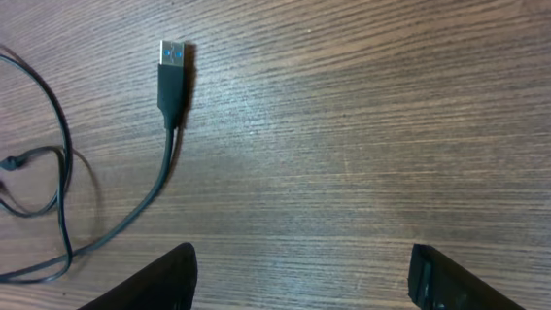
Question: How big is the USB plug along its longest side in metres? No need to be exact.
Answer: 0.05m.

